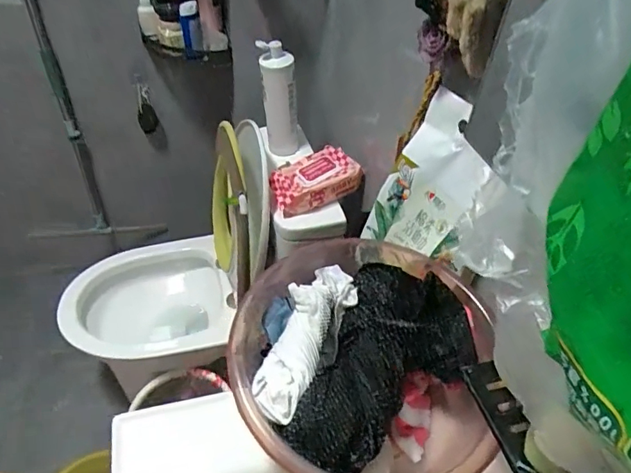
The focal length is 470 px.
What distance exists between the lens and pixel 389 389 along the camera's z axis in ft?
1.733

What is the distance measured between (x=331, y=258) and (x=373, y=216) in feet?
0.407

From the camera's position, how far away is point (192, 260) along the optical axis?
1.359m

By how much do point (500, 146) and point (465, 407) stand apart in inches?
15.74

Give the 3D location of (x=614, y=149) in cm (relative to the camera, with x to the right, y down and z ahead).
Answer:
(15.4, -4.5, 24.1)

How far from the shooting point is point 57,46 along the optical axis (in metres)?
1.296

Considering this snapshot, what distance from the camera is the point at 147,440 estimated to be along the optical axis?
1.942ft

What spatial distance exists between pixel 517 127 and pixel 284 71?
29.82 inches

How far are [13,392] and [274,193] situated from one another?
35.82 inches

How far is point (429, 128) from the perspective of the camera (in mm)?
642

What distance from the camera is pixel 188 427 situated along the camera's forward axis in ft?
1.973

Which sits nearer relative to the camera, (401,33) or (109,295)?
(401,33)

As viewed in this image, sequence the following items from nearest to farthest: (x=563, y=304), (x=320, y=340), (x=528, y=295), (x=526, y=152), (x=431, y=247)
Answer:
(x=563, y=304), (x=526, y=152), (x=528, y=295), (x=320, y=340), (x=431, y=247)

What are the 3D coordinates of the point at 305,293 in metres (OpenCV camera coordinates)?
(-0.013, 0.072, 0.591)

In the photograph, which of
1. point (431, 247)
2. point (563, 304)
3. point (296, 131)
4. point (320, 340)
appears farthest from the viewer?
point (296, 131)

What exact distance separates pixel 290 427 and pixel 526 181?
1.107 ft

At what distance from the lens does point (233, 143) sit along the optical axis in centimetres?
108.6

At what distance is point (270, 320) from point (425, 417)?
0.798ft

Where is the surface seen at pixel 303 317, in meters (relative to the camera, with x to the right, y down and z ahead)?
(-0.015, 0.102, 0.590)

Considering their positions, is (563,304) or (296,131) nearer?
(563,304)

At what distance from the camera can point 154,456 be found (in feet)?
1.924

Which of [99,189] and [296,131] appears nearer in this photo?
[296,131]

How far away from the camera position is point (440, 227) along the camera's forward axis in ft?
2.166
